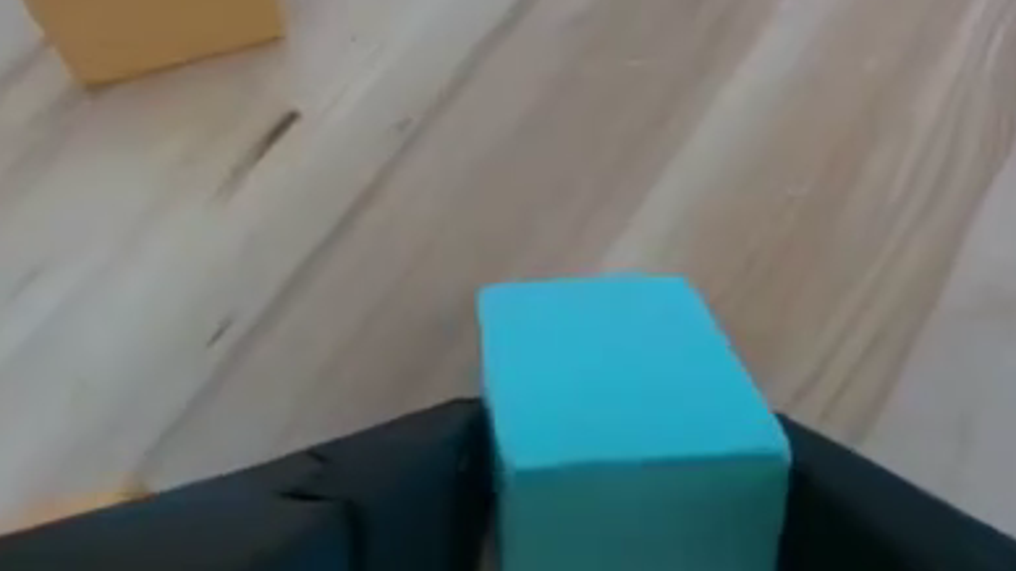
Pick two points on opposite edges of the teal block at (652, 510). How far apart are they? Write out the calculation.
Real size ~ 2.9 cm
Opposite edges: (499, 519), (784, 503)
Apparent size = sqrt((784 - 499)**2 + (519 - 503)**2) = 285 px
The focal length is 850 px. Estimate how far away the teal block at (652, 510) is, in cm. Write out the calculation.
Depth = focal length * real size / apparent size = 850 * 2.9 / 285 = 8.6 cm
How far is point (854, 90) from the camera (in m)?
0.135
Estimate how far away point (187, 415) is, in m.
0.109
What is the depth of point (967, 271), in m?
0.126
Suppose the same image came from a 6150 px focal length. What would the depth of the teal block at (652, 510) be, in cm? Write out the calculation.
Depth = focal length * real size / apparent size = 6150 * 2.9 / 285 = 62.6 cm
